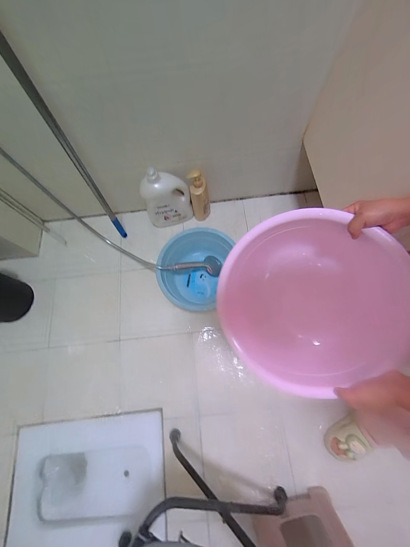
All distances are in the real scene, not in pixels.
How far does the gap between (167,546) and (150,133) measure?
1.02 m

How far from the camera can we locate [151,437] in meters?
0.87

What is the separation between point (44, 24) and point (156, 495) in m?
1.33

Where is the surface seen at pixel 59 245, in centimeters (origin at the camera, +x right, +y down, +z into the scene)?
(-68.3, -13.1, 105.3)

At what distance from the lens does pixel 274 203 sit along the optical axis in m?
1.16

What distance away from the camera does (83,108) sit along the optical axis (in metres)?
0.65

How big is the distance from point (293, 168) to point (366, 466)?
1196mm

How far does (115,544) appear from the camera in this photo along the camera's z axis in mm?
745

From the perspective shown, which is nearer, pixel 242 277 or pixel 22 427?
pixel 242 277

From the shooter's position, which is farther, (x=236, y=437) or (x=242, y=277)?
(x=236, y=437)

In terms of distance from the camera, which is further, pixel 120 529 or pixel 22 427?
pixel 22 427

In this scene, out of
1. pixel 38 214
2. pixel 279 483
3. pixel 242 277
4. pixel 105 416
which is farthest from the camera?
pixel 38 214

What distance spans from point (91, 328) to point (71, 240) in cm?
43.3

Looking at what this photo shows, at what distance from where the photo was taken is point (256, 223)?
117.0cm

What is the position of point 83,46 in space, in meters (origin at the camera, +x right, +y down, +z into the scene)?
(-0.254, -0.475, 0.469)

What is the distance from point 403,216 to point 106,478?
1242 mm

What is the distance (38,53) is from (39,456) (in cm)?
126.7

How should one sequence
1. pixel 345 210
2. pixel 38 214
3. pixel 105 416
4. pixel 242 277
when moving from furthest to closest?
pixel 38 214
pixel 105 416
pixel 242 277
pixel 345 210

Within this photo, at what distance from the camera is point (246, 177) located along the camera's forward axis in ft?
3.38

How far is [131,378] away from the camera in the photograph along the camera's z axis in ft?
2.93

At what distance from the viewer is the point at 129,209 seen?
1.12 meters

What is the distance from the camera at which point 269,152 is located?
91.2 centimetres

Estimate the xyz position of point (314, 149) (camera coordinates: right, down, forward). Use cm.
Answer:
(27.6, -31.2, 56.5)
